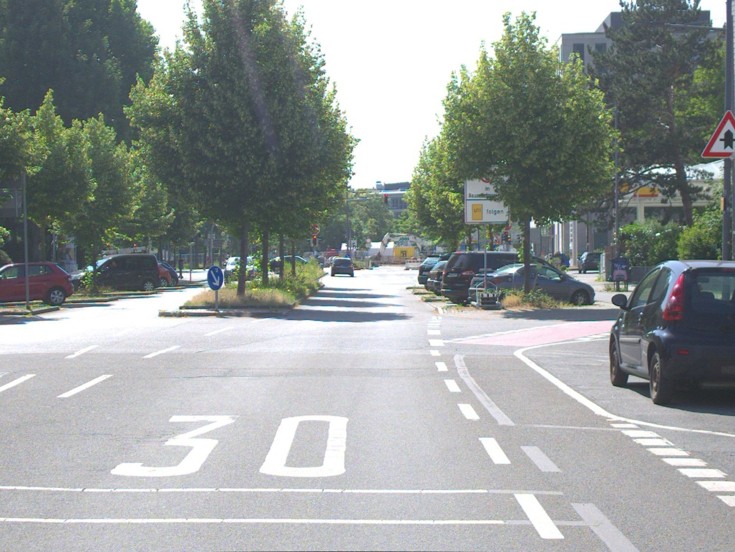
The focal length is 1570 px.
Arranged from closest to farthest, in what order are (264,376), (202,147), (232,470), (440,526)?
(440,526) < (232,470) < (264,376) < (202,147)

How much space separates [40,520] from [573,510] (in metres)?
3.13

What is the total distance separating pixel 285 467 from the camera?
11239 millimetres

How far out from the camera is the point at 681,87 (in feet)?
256

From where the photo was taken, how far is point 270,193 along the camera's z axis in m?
42.8

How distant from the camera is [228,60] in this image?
42957 mm

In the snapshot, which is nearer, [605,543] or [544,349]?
[605,543]

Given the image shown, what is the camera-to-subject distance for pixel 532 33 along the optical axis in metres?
43.3

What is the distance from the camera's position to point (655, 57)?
248ft

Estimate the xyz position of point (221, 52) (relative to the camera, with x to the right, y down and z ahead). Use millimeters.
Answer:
(-4001, -6058, 42912)

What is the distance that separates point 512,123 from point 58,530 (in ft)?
113

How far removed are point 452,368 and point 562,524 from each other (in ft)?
37.9

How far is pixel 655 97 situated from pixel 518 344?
50.4 meters

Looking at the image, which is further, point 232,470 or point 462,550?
point 232,470

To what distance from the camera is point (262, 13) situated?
43.3m

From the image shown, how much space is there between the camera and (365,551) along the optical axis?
8104 millimetres

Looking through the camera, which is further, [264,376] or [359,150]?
[359,150]

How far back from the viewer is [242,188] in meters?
43.2

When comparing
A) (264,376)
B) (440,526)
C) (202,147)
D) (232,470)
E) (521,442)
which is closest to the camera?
(440,526)

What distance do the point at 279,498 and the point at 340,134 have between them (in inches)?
1299

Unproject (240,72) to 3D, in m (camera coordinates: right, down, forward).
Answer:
(-3.44, -5.49, 42.78)

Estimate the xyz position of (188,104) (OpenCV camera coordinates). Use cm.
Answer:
(-497, -470, 4346)

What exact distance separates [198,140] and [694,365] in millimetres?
28556
